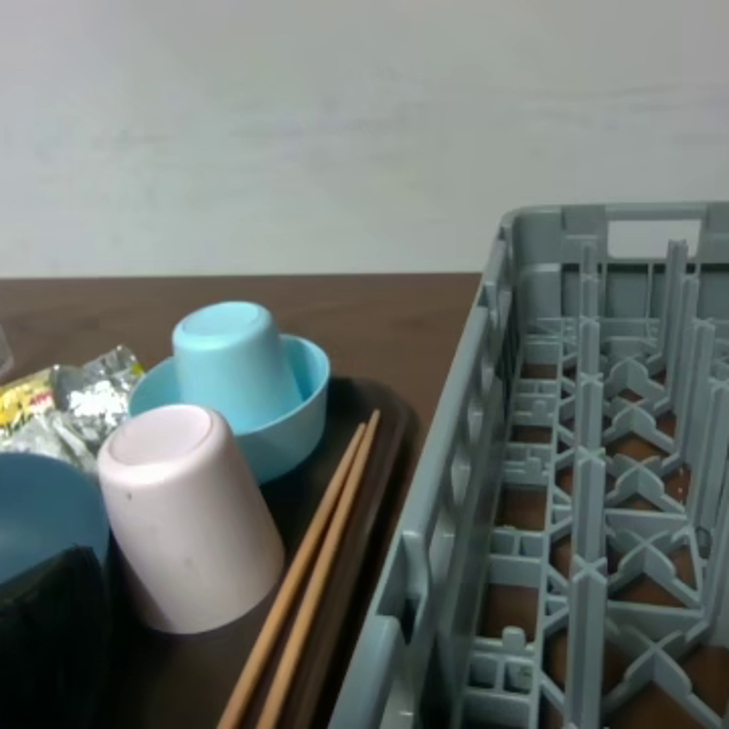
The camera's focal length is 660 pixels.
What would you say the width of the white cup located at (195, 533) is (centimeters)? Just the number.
6.2
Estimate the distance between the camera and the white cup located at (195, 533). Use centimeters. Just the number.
27.0
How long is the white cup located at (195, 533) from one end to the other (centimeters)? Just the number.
9.9
